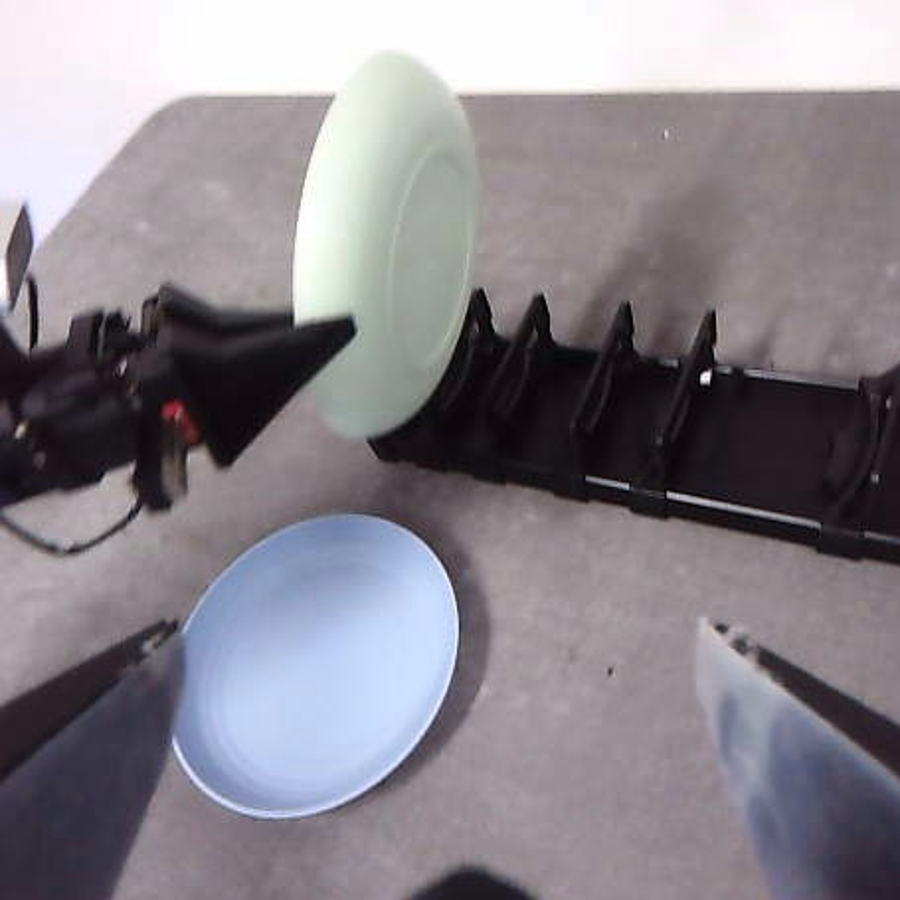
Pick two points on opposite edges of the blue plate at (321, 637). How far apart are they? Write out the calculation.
Actual size ≈ 19.7 cm
Opposite edges: (303, 815), (333, 518)
Size in the image = √((333 − 303)² + (815 − 518)²) = 299 px
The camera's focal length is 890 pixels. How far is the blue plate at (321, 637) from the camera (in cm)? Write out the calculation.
Distance from the camera = focal length × actual size ÷ size in the image = 890 × 19.7 ÷ 299 = 58.6 cm
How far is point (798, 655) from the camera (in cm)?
49.0
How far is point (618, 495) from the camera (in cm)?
56.5
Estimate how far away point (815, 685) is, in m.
0.111
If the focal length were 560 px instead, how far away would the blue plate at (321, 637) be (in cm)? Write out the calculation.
Distance from the camera = focal length × actual size ÷ size in the image = 560 × 19.7 ÷ 299 = 36.9 cm
